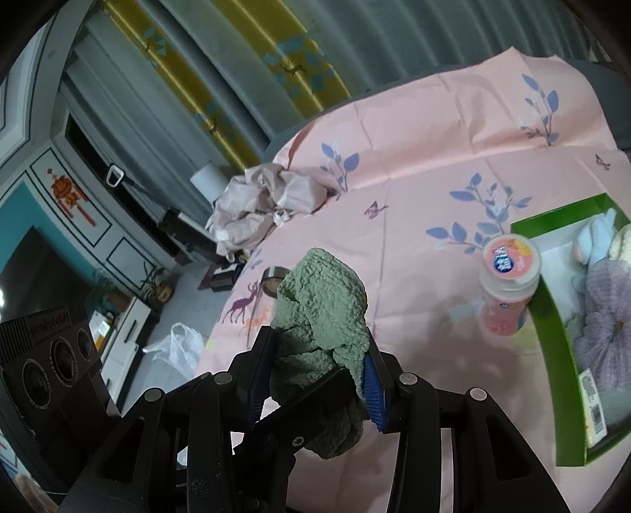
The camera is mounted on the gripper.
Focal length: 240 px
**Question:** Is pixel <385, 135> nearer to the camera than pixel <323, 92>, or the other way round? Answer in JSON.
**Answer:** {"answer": "pixel <385, 135>"}

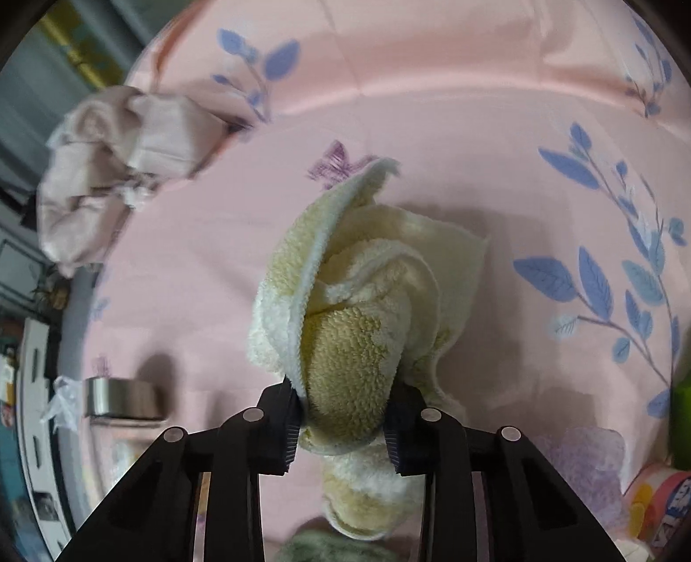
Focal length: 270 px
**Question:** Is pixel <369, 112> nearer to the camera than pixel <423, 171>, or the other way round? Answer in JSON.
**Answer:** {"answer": "pixel <423, 171>"}

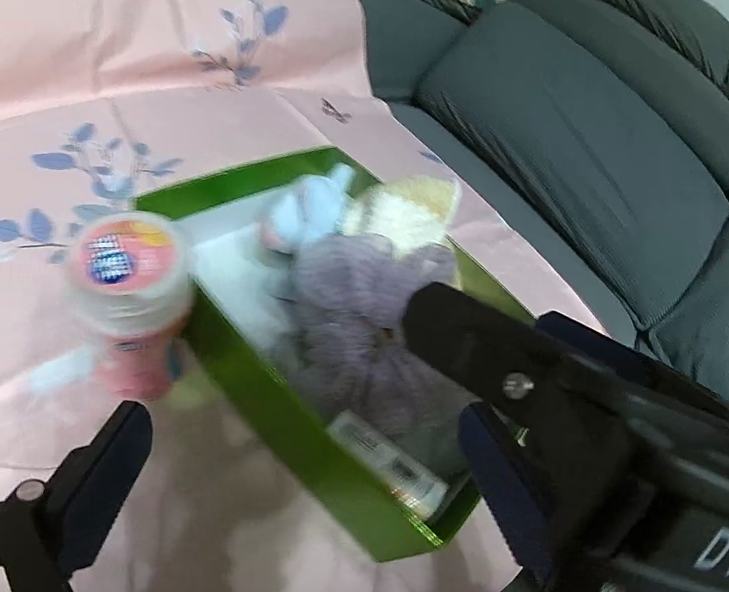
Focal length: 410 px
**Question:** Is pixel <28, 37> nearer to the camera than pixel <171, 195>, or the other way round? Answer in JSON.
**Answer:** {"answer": "pixel <171, 195>"}

